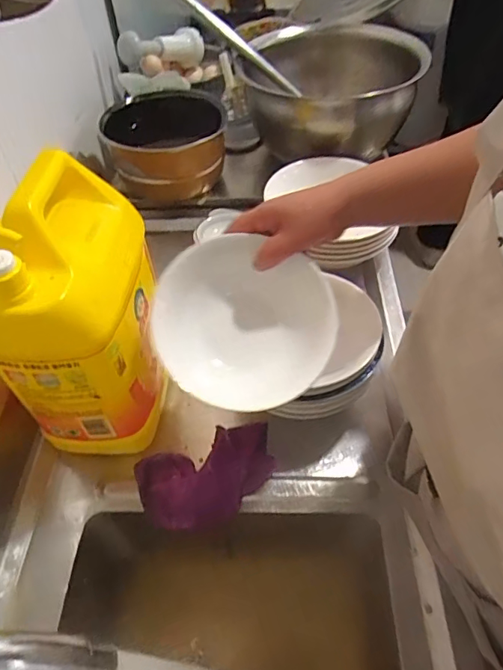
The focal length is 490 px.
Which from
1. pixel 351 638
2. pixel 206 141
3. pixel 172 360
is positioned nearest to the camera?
pixel 172 360

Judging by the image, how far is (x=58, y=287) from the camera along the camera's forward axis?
1.311ft

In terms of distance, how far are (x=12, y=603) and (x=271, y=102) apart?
2.344 feet

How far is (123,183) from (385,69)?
1.664 ft

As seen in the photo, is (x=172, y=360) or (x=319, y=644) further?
(x=319, y=644)

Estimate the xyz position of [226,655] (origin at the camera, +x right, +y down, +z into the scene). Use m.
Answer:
(-0.029, 0.366, 0.558)

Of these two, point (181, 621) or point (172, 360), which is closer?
point (172, 360)

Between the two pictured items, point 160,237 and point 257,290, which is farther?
point 160,237

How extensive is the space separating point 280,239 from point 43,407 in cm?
28.2

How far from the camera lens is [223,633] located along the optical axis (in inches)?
22.50

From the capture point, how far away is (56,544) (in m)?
0.512

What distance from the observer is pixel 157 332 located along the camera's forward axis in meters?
0.456

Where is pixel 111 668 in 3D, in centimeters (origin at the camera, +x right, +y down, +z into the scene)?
(-6.5, 15.6, 22.8)

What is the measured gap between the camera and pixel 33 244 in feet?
1.265

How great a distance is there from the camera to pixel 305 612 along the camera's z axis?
22.97 inches

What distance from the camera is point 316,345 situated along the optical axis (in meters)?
0.492

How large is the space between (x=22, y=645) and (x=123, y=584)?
42.4 cm

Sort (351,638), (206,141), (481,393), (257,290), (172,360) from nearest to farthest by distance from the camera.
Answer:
(481,393) → (172,360) → (257,290) → (351,638) → (206,141)

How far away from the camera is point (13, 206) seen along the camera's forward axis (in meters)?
0.383

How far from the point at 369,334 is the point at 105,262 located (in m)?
0.358

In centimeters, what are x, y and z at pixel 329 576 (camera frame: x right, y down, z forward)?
(9.6, 29.7, 60.1)

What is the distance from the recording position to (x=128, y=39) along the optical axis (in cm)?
90.1

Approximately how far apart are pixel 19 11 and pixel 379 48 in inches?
25.16
